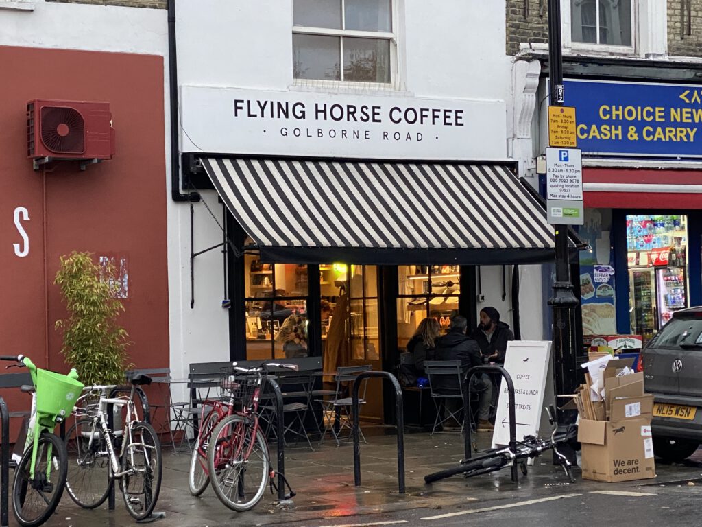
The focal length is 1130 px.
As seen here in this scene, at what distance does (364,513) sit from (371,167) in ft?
19.9

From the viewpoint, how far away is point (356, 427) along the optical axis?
10094 mm

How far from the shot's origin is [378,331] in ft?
49.6

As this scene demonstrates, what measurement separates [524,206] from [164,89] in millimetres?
4652

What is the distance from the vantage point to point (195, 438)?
12.9 m

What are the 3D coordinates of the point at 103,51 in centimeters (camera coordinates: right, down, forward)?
(-280, -240, 1273)

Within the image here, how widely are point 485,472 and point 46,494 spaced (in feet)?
12.9

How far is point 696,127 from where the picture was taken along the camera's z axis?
15.9 meters

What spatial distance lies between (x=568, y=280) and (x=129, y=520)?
4966 millimetres

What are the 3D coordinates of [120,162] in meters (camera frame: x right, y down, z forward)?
(-2.61, -1.15, 12.77)

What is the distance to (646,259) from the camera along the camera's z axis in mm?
16078

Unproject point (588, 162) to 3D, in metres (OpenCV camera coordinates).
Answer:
(3.11, -1.33, 14.75)

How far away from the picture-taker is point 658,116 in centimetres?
1556

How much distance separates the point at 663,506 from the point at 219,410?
11.7ft

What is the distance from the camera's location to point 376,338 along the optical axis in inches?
597

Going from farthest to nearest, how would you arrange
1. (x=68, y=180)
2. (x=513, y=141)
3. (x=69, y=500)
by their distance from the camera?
(x=513, y=141), (x=68, y=180), (x=69, y=500)

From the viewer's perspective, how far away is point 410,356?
1457 centimetres

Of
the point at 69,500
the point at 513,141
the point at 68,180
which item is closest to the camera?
the point at 69,500

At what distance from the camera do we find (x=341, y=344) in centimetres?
1545

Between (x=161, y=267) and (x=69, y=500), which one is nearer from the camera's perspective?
(x=69, y=500)

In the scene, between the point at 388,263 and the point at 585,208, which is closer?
the point at 388,263

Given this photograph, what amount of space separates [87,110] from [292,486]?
4844 mm

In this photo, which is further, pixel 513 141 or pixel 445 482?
pixel 513 141
